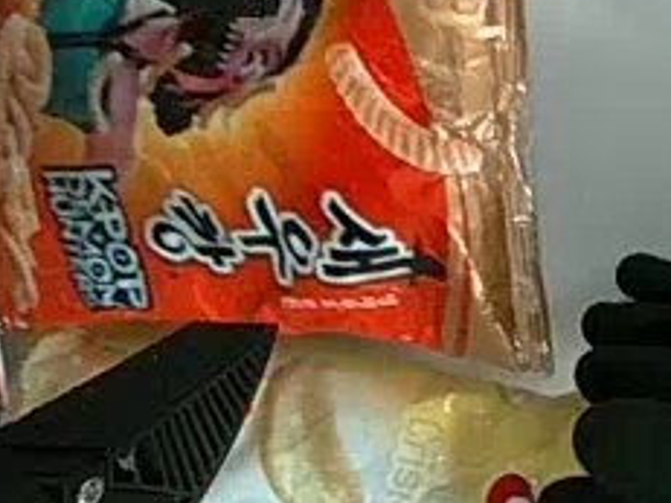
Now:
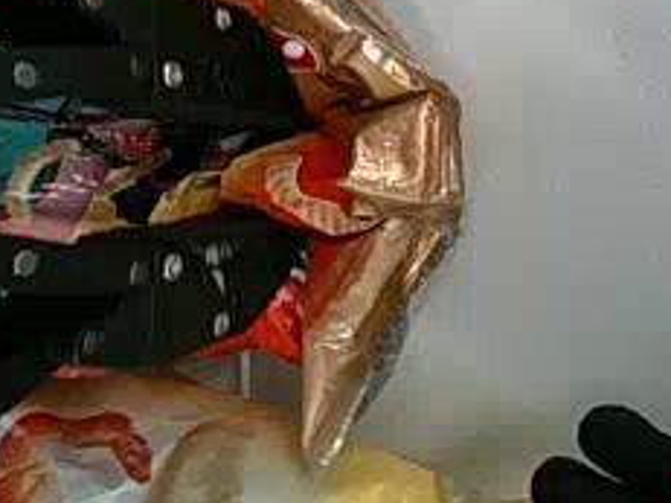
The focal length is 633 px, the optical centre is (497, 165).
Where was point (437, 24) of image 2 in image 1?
out of view
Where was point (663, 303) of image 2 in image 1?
[658, 188]
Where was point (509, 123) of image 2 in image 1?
[533, 67]
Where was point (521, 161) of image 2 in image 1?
[544, 95]
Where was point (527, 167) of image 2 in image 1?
[549, 99]
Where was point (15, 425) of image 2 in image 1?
hidden
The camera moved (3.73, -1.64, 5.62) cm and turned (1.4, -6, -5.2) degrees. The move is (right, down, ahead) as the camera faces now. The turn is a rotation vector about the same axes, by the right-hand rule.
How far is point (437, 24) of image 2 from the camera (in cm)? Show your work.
Same point in image 1: out of view, so can't triangulate
Depth ≈ 18.0 cm
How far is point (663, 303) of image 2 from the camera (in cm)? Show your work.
Same point in image 1: (658, 188)
Lens distortion: small
Without the rotation = (658, 188) rotated by (-1.4, 6, 5.2) degrees = (727, 223)
Parallax in y = 223 - 303 = -80 px
Pixels from centre = 223 - 165 = 58 px
Depth = (focal length · move down - pixels from centre · move ahead) / parallax = (633 · (-1.64) - 58 · 5.62) / (-80) = (-1038.12 - 325.96) / (-80) = -1364.08 / (-80) = 17.1 cm
